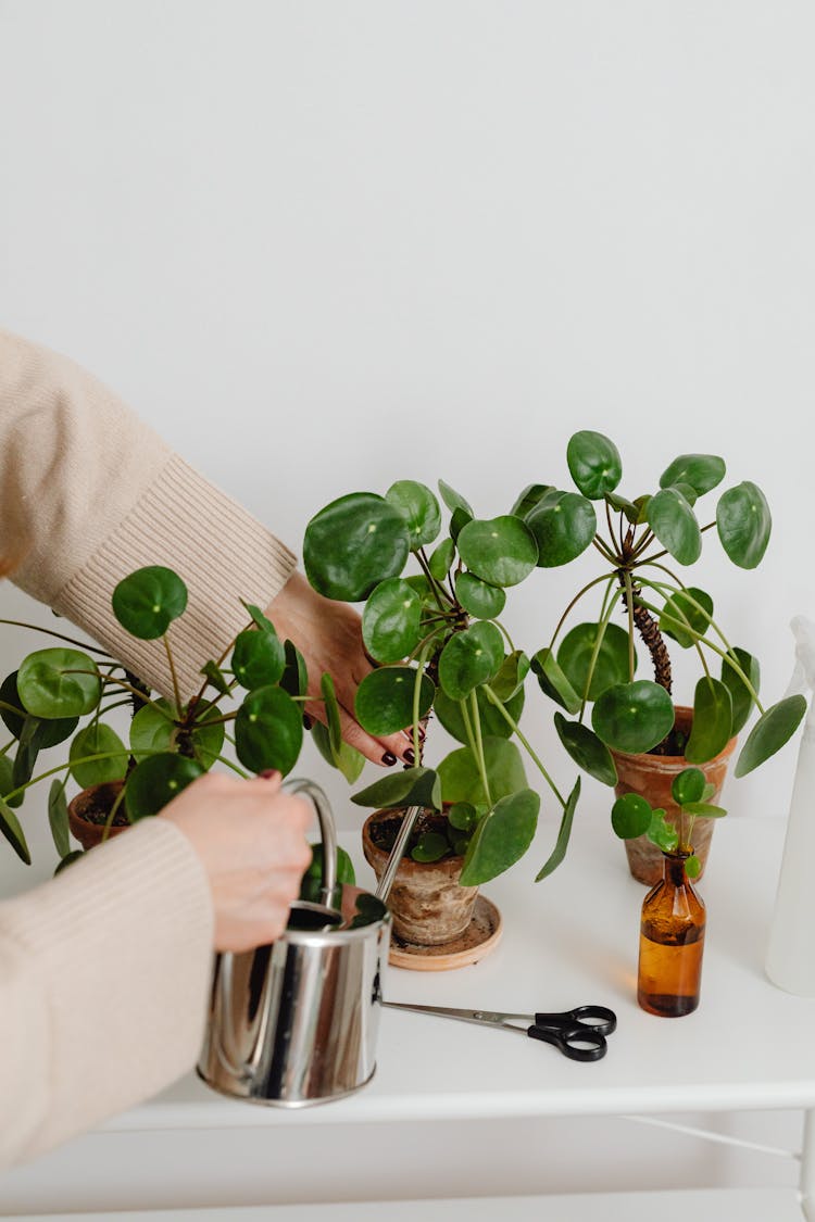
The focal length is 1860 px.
0.8 metres: is the terracotta pot at (659, 794) farther than that from the camera?
A. Yes B. No
A
Quick sanity check: the ribbed sweater cuff at (196, 557) more than 3 metres out from the camera?
A. No B. Yes
A
Could you estimate how far the pair of scissors is from the camera?
A. 6.6 metres B. 1.2 metres C. 3.7 metres D. 2.1 metres
B
Which one's further back, the silver watering can or the pot saucer?
A. the pot saucer B. the silver watering can
A
Of the amber glass bottle and point (691, 24), is the latter farther from the camera?
A. Yes B. No
A
depth check: point (611, 966) vs point (477, 306), which is farther
A. point (477, 306) B. point (611, 966)
A
Where along the depth axis is point (503, 352), counting from the camera?
A. 1.5 metres B. 0.8 metres
A
